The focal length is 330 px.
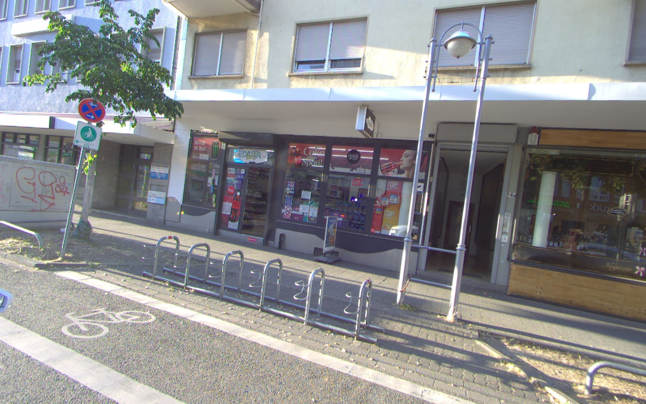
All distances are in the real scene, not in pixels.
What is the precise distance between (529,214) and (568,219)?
6122 mm

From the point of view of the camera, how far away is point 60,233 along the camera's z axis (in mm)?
7957

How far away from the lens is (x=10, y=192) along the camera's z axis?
7.71 m

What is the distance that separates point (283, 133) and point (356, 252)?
4.02 m

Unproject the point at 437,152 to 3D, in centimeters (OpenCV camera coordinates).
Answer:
(277, -138, 812)

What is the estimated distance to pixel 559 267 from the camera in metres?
7.07

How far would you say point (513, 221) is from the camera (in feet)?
24.7

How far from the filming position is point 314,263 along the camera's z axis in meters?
8.36

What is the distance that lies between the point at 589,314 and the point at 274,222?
305 inches

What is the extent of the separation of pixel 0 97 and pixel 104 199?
8487 millimetres

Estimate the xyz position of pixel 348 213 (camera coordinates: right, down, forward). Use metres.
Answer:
(0.77, 0.07, 10.56)

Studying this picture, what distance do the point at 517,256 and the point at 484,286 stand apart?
975mm

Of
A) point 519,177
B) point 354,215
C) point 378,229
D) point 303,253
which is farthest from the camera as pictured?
point 354,215

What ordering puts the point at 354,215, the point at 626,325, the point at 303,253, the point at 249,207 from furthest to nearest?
the point at 249,207 > the point at 354,215 > the point at 303,253 > the point at 626,325

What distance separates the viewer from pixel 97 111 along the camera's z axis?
19.8 ft

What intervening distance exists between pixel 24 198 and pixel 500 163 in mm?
12389

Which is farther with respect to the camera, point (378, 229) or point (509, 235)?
point (378, 229)

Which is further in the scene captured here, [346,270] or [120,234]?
[120,234]

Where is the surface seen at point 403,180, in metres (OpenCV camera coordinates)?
(2.00, -0.75, 8.44)

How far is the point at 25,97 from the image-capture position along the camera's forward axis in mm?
15173

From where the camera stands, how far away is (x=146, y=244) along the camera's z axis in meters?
8.00

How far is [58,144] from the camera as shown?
15.0m

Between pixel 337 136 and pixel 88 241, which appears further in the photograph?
pixel 337 136
